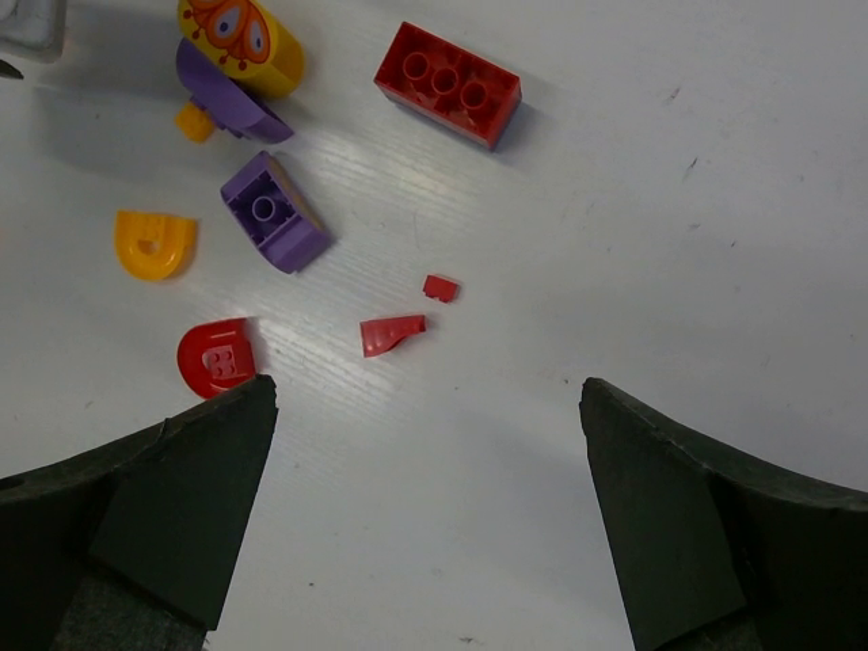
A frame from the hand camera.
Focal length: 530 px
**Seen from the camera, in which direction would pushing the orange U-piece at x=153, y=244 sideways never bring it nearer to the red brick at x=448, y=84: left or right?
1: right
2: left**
2

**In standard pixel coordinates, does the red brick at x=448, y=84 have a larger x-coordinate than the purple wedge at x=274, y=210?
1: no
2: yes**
2

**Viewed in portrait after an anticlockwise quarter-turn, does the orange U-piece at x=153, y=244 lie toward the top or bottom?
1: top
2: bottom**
2

